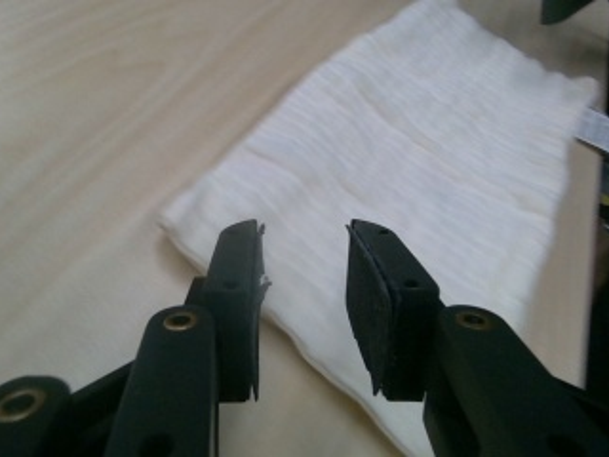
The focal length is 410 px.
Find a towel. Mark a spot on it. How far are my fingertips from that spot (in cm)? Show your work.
Where the fingertips would meet: at (300, 256), depth ~ 11.4 cm
Towel: at (413, 139), depth ~ 22.5 cm
Forward = object depth - fingertip depth = 22.5 - 11.4 = 11.1 cm
Right of the fingertips ~ 7.2 cm
Down from the fingertips ~ -5.6 cm
Straight-line distance = sqrt(forward**2 + right**2 + down**2) = sqrt(11.1**2 + 7.2**2 + (-5.6)**2) = 14.4 cm
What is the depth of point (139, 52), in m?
0.210
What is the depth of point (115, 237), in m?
0.156
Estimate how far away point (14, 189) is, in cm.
15.5
